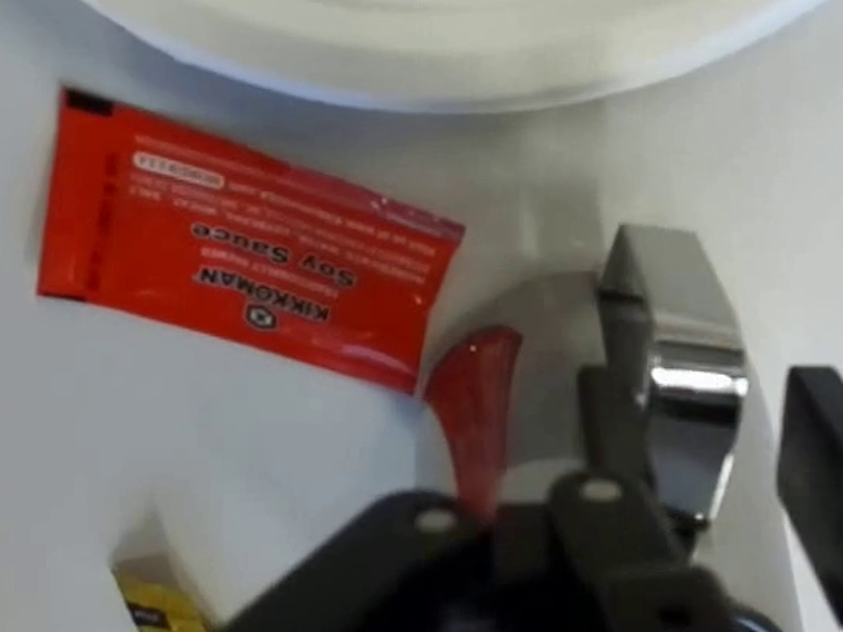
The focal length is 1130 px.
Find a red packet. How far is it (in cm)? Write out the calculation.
Position in the image: (204, 236)
Edges: (50, 189), (431, 304)
Size in pixels = √((431 - 50)² + (304 - 189)²) = 398 px
True size ≈ 8.3 cm
Distance from the camera = focal length × true size / size in pixels = 1130 × 8.3 / 398 = 23.6 cm
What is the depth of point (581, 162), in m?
0.233
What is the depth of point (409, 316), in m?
0.247
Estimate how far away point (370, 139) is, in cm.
23.2
